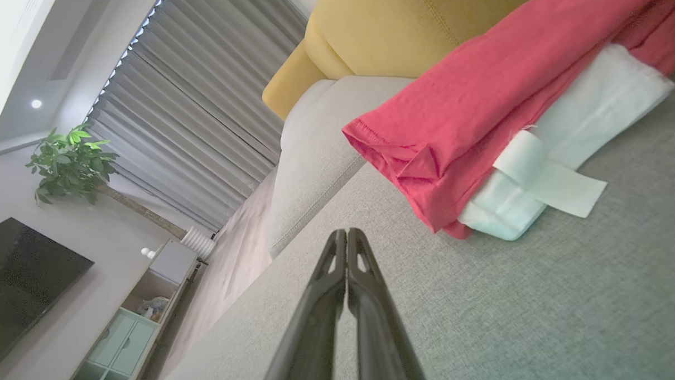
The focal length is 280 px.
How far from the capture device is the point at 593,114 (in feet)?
0.49

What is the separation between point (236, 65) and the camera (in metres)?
3.31

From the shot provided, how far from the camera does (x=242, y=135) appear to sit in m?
3.59

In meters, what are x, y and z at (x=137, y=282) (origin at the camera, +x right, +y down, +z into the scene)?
(-1.685, 0.778, 2.253)

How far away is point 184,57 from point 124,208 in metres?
1.85

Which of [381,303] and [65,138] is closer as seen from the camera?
[381,303]

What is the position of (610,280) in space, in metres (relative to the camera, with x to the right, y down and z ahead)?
(0.122, 0.040, 0.112)

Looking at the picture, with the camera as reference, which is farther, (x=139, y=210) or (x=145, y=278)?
(x=139, y=210)

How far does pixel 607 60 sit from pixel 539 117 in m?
0.05

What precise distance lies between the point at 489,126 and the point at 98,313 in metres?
3.00

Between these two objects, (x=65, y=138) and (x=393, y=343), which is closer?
(x=393, y=343)

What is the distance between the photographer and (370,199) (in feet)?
1.02

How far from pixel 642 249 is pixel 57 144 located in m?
3.88

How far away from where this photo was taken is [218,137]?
355.9 centimetres

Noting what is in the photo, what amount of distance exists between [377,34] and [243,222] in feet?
8.61

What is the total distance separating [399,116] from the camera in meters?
0.21

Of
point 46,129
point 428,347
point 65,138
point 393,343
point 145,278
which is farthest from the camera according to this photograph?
point 46,129

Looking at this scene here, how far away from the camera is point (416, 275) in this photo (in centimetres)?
18.9

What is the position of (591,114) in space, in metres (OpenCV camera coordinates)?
(0.142, -0.043, 0.150)

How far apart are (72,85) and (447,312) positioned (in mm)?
4391

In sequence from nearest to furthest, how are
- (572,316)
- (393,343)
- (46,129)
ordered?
(393,343) → (572,316) → (46,129)

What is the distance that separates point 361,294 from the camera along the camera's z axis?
0.07 m

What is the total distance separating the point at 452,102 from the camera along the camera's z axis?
0.602 feet
